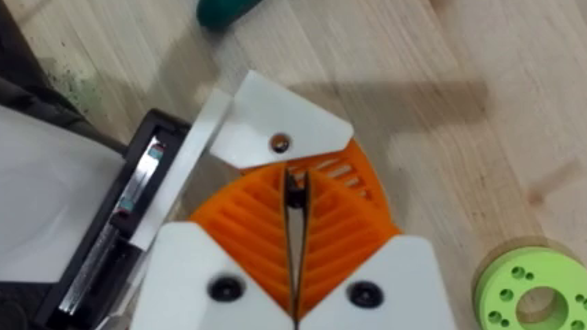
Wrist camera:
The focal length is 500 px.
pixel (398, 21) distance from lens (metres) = 0.360
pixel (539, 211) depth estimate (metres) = 0.374
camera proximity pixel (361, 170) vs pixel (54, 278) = pixel (54, 278)
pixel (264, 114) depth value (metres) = 0.203
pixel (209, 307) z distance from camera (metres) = 0.112
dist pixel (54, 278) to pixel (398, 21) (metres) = 0.282
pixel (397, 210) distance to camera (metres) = 0.378
